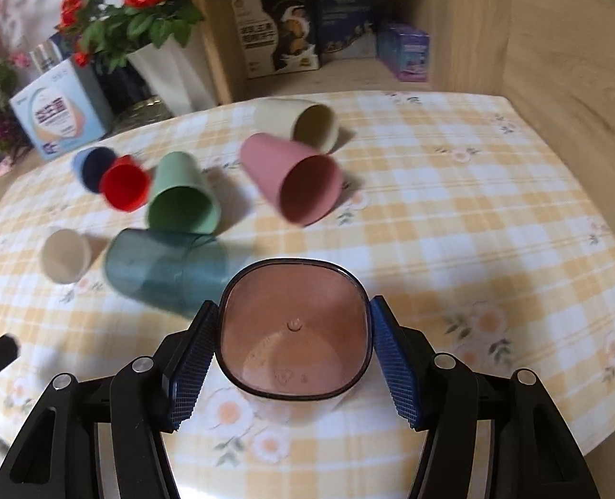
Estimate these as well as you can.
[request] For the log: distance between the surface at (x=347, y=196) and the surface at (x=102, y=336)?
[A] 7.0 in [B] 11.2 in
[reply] [B]
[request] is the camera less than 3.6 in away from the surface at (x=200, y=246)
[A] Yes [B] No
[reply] [B]
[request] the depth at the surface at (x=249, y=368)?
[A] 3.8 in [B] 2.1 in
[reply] [A]
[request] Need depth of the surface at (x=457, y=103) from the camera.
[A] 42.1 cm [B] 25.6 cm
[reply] [A]
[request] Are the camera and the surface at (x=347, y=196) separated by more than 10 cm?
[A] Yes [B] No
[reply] [A]
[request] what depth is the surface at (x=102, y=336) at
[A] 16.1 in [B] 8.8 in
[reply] [B]
